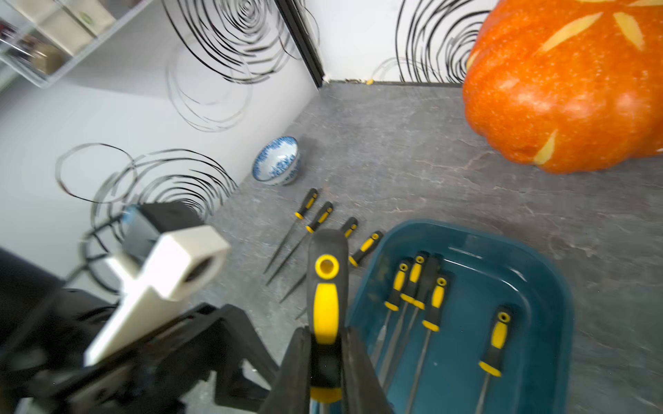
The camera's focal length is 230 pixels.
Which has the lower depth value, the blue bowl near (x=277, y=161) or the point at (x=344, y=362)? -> point at (x=344, y=362)
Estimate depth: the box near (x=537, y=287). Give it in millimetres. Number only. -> 221
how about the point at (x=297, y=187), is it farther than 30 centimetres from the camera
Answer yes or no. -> Yes.
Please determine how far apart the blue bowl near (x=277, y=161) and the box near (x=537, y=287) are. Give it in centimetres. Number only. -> 48.5
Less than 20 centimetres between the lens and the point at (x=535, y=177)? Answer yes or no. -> No.
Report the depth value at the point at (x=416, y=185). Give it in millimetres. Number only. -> 373
